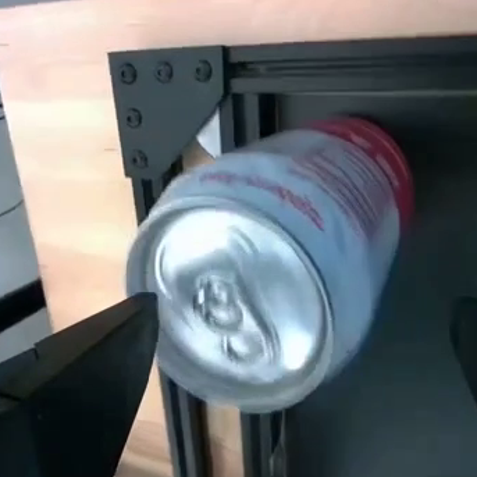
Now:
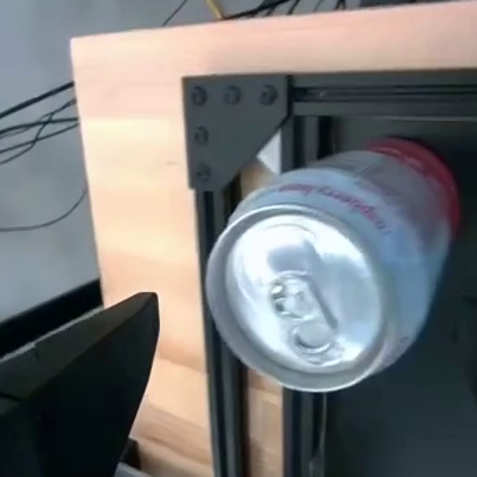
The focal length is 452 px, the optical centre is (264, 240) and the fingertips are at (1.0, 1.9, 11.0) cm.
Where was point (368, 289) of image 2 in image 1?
[301, 292]
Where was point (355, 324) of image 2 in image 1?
[289, 331]
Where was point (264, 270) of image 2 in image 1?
[187, 271]
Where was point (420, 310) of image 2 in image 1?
[364, 314]
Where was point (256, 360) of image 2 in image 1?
[185, 370]
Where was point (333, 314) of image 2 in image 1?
[264, 320]
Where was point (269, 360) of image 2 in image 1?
[200, 370]
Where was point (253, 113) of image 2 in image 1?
[188, 91]
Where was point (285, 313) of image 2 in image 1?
[213, 318]
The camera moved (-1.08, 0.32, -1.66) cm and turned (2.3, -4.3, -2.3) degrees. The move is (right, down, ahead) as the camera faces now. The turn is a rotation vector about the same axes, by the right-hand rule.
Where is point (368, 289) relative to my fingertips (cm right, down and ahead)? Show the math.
Match in image 1: (301, 292)
Lens distortion: small
With the camera's turn undone = (301, 292) rotated by (-2.3, 4.3, 2.3) degrees = (333, 313)
Shift in x = 333 - 368 = -35 px
Pixels from centre = 333 - 264 = 69 px
Depth = (focal length × move right - pixels from centre × move ahead) / shift = (452 × (-1.08) - 69 × (-1.66)) / (-35) = (-488.16 - (-114.54)) / (-35) = -373.62 / (-35) = 10.7 cm
Right of the camera = (x - centre x) × depth / focal length = (368 - 264) × 10.7 / 452 = 2.5 cm
Down from the camera = (y - centre y) × depth / focal length = (289 - 240) × 10.7 / 452 = 1.2 cm
From the fingertips = (right, down, depth) - fingertips = (2.5, 1.2, 10.7) - (1.0, 1.9, 11.0) = (1.5, -0.7, -0.3) cm
Between the fingers? yes
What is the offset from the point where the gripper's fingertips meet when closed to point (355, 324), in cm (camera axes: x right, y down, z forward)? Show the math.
Match in image 1: (289, 331)
Lens distortion: small
With the camera's turn undone = (289, 331) rotated by (-2.3, 4.3, 2.3) degrees = (319, 352)
Shift in x = 319 - 355 = -36 px
Pixels from centre = 319 - 264 = 55 px
Depth = (focal length × move right - pixels from centre × move ahead) / shift = (452 × (-1.08) - 55 × (-1.66)) / (-36) = (-488.16 - (-91.3)) / (-36) = -396.86 / (-36) = 11.0 cm
Right of the camera = (x - centre x) × depth / focal length = (355 - 264) × 11.0 / 452 = 2.2 cm
Down from the camera = (y - centre y) × depth / focal length = (324 - 240) × 11.0 / 452 = 2.0 cm
From the fingertips = (right, down, depth) - fingertips = (2.2, 2.0, 11.0) - (1.0, 1.9, 11.0) = (1.2, 0.1, 0.0) cm
Between the fingers? yes
